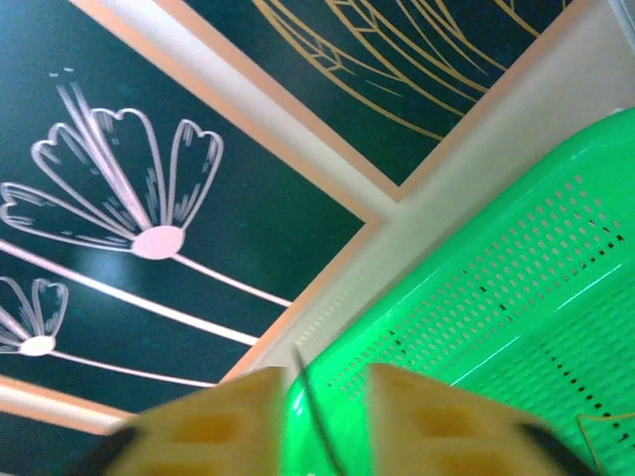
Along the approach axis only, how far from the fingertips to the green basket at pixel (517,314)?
17.5 cm
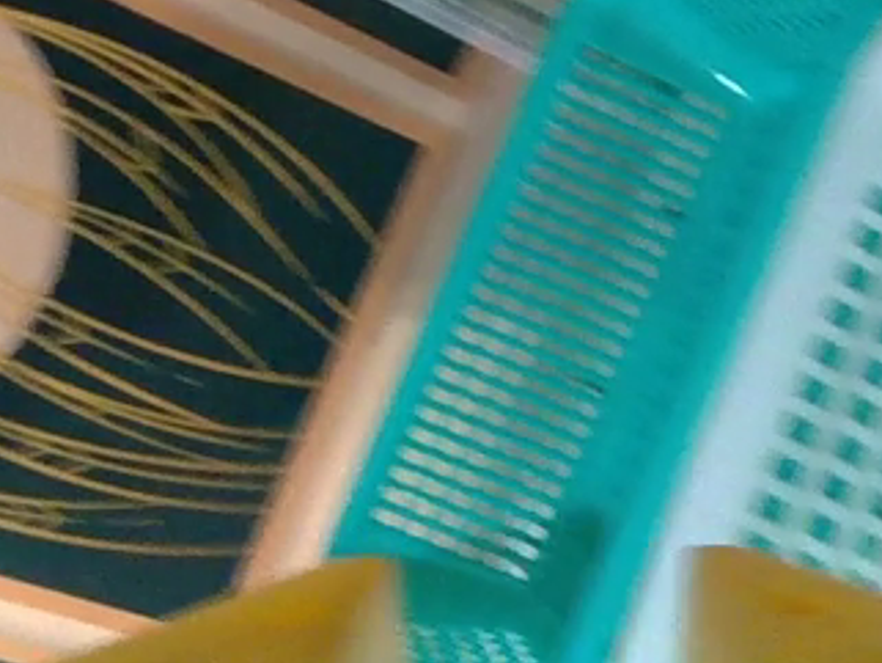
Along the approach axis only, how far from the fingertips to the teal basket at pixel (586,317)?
38.0 cm
